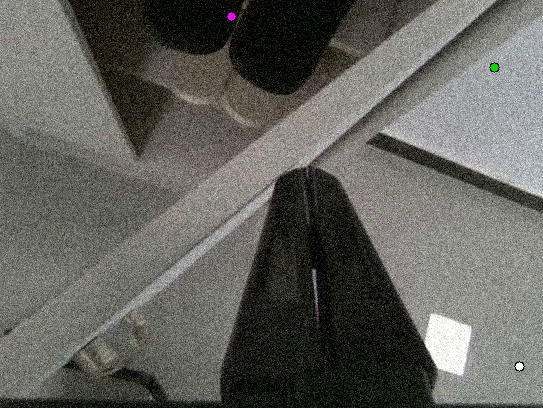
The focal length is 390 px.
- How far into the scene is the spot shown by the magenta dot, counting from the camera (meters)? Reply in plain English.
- That's 0.41 meters.
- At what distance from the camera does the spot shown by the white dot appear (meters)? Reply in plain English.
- It's 1.04 meters away.
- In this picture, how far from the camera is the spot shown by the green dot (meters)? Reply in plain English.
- It's roughly 0.60 meters from the lens.
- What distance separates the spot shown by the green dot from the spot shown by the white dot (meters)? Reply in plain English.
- roughly 0.86 meters
